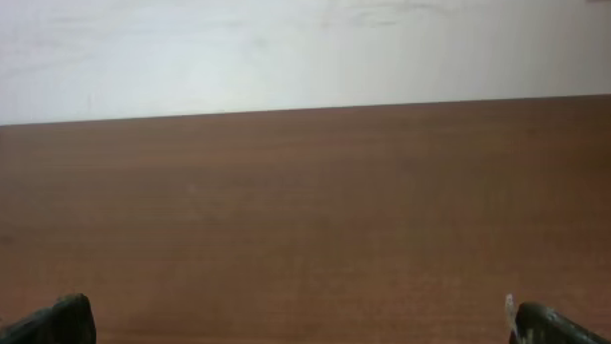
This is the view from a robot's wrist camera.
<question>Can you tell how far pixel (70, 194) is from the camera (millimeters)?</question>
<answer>473 mm</answer>
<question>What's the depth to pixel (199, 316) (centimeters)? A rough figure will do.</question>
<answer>32 cm</answer>
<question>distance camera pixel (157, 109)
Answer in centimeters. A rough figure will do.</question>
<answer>64 cm</answer>
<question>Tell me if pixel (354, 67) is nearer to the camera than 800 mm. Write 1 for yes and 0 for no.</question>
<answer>1</answer>
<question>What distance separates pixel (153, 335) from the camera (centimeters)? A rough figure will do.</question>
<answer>31 cm</answer>
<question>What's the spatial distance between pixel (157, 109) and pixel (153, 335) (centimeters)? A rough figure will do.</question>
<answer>41 cm</answer>
